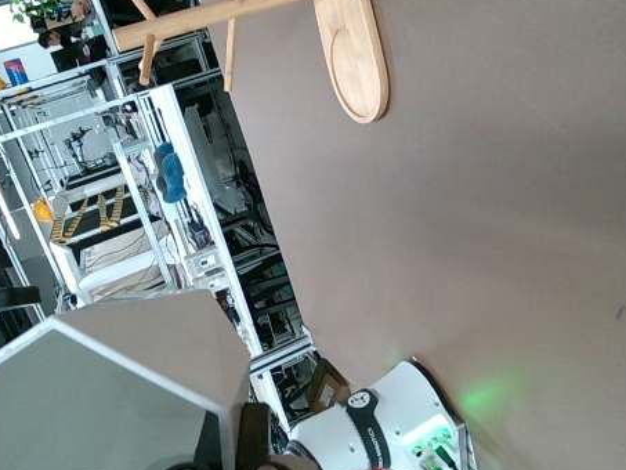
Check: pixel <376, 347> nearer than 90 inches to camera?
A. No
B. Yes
B
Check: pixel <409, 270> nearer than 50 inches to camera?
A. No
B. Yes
B
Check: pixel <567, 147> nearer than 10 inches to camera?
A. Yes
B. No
B
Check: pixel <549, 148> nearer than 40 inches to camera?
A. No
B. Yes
B
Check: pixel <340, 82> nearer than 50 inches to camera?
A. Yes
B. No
A
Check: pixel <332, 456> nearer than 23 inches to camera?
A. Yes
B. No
B
